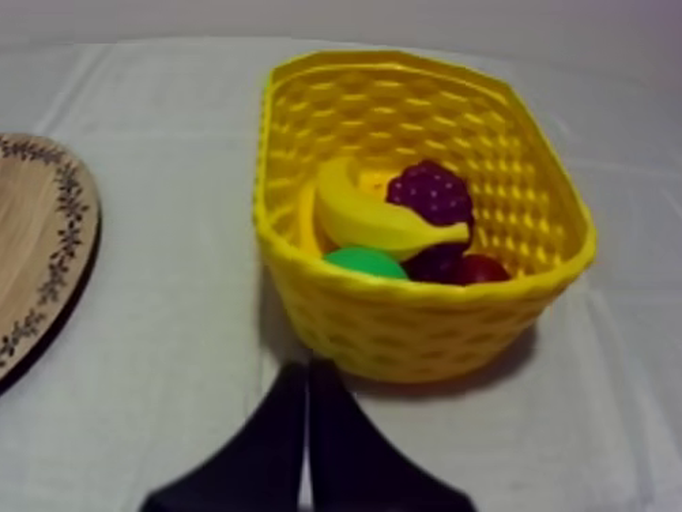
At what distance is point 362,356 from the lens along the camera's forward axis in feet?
0.867

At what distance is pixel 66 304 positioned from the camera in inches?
11.72

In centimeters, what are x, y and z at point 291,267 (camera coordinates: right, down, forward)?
(-2.1, 0.5, 22.4)

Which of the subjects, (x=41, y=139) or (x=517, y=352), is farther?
(x=41, y=139)

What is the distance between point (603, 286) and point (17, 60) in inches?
26.52

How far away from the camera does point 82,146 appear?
0.422m

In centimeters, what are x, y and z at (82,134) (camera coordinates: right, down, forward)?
(-23.5, -11.2, 43.3)

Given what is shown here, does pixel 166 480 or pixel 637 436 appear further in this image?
pixel 637 436

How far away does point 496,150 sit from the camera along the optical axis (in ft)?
1.206

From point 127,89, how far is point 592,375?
48.9 centimetres

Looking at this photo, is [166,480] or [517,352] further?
[517,352]

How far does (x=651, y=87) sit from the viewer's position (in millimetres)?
637

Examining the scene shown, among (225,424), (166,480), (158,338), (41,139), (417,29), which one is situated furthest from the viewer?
(417,29)

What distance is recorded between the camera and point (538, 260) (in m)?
0.305

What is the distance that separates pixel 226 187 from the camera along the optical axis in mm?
400

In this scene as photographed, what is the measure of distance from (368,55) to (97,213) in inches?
8.82

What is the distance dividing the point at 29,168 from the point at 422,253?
32.7 centimetres

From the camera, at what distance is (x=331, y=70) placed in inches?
13.94

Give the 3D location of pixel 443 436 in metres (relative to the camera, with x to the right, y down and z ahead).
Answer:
(0.057, 0.100, 0.277)

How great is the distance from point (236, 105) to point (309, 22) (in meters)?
0.179

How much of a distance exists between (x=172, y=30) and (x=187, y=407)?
474 millimetres

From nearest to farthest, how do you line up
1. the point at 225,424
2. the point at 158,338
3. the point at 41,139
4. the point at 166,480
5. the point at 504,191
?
the point at 166,480 → the point at 225,424 → the point at 158,338 → the point at 504,191 → the point at 41,139

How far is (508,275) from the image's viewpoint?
0.313 m
